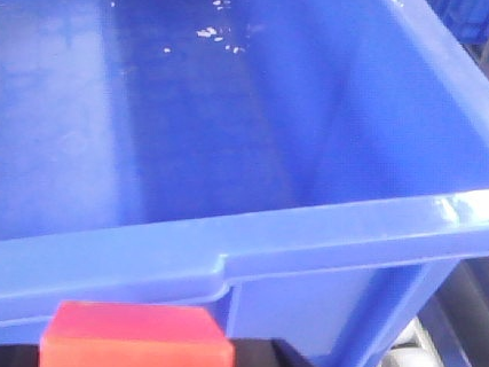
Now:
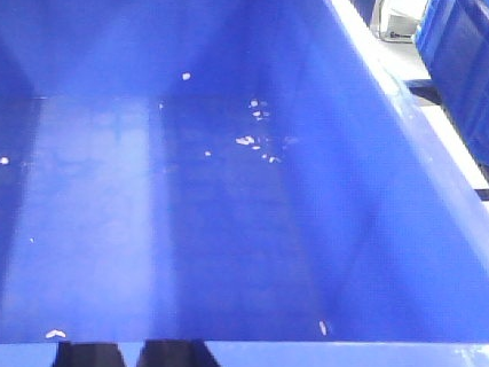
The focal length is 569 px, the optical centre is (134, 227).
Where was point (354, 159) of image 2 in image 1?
[319, 27]
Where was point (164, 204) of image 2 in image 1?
[124, 109]
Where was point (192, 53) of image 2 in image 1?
out of view
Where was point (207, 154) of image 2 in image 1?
[167, 50]
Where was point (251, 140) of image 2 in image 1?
[213, 31]
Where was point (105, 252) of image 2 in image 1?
[65, 165]
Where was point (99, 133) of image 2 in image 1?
[47, 40]
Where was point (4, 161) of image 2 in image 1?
out of view
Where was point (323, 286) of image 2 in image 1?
[296, 173]
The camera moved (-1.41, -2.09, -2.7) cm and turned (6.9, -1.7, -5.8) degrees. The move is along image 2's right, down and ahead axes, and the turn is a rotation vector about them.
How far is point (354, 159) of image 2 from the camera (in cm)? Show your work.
Match in image 1: (319, 27)
Lens distortion: small
Corrected for the turn = (319, 27) rotated by (-6.9, 1.7, 5.8) degrees = (347, 119)
Shift in y = 119 − 159 = -40 px
Pixels from centre = 119 − 227 = -108 px
Depth = (focal length × move down − pixels from centre × move ahead) / shift = (569 × (-2.09) − (-108) × (-2.7)) / (-40) = (-1189.21 − 291.6) / (-40) = -1480.81 / (-40) = 37.0 cm
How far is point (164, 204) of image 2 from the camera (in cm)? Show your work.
Match in image 1: (124, 109)
Lens distortion: small
Corrected for the turn = (124, 109) rotated by (-6.9, 1.7, 5.8) degrees = (149, 179)
Shift in y = 179 − 204 = -25 px
Pixels from centre = 179 − 227 = -48 px
Depth = (focal length × move down − pixels from centre × move ahead) / shift = (569 × (-2.09) − (-48) × (-2.7)) / (-25) = (-1189.21 − 129.6) / (-25) = -1318.81 / (-25) = 52.8 cm
